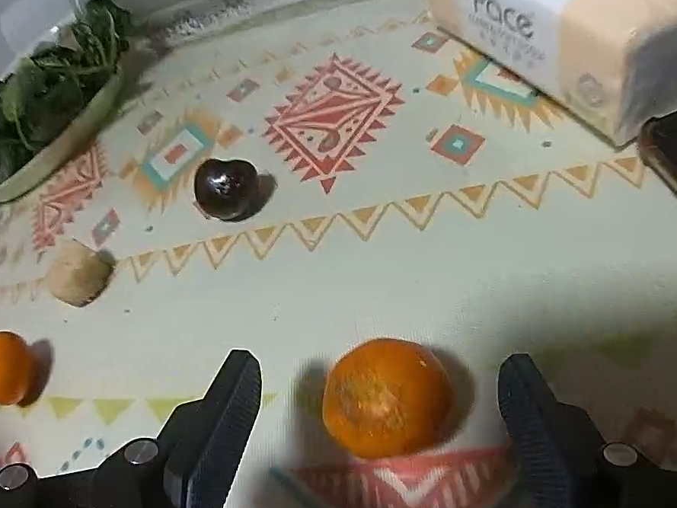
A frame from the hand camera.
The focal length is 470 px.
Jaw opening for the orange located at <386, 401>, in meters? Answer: Just about 0.032 meters.
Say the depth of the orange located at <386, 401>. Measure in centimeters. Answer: It's roughly 10.5 centimeters from the lens.
